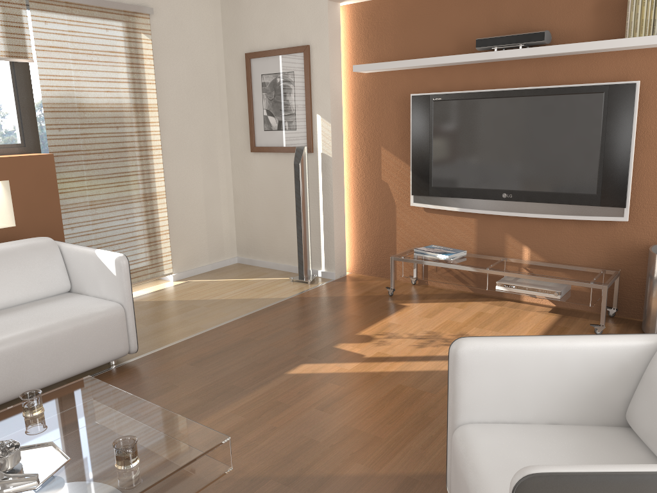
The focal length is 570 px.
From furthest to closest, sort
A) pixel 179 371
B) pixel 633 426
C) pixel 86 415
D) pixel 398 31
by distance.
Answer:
pixel 398 31 → pixel 179 371 → pixel 86 415 → pixel 633 426

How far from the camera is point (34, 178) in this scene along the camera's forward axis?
3.96 meters

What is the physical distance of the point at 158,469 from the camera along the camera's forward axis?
71.6 inches

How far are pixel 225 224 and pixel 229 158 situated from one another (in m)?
0.64

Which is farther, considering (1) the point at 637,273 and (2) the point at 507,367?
(1) the point at 637,273

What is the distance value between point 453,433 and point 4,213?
3.48 m

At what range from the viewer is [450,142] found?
14.1 ft

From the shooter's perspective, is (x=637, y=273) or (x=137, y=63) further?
(x=137, y=63)

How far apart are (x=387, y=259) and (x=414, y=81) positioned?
151 cm

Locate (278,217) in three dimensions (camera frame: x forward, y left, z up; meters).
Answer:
(5.31, 0.47, 0.27)

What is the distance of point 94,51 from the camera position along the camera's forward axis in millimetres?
4299

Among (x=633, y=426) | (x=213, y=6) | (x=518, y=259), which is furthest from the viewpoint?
(x=213, y=6)

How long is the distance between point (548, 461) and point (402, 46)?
3.59m

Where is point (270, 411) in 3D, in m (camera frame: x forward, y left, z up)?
(2.77, 0.28, -0.80)

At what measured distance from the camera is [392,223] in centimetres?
486

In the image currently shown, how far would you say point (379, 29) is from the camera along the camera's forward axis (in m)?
4.59

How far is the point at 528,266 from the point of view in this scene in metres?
3.96

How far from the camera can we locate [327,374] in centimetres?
315

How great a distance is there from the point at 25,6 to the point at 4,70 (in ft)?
1.62

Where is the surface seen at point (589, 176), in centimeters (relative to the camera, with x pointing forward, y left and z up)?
(377, -173, 47)

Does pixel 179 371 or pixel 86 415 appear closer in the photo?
pixel 86 415

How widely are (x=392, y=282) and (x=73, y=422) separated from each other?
9.09 ft

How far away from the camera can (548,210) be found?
13.1 ft
